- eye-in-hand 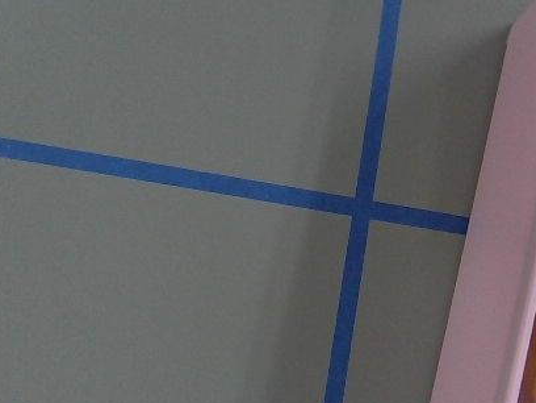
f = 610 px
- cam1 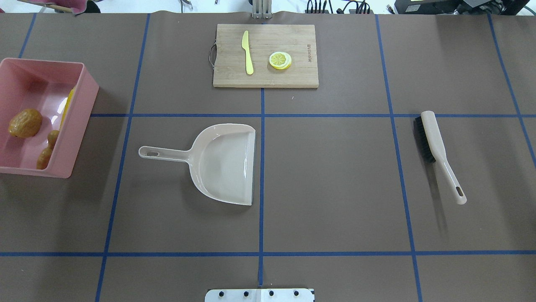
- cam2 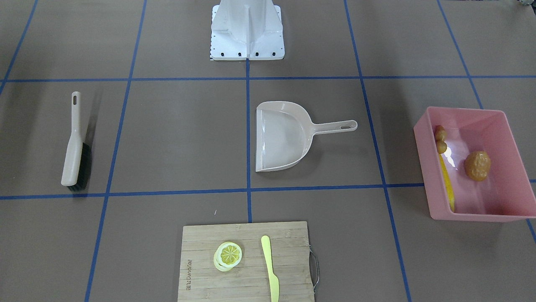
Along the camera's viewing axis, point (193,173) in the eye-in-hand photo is 32.3 centimeters out.
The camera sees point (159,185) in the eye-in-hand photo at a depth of 32.1 centimeters.
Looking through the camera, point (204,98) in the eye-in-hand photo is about 32.5 centimeters away.
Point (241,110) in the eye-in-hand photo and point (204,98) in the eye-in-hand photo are 2.0 centimeters apart.
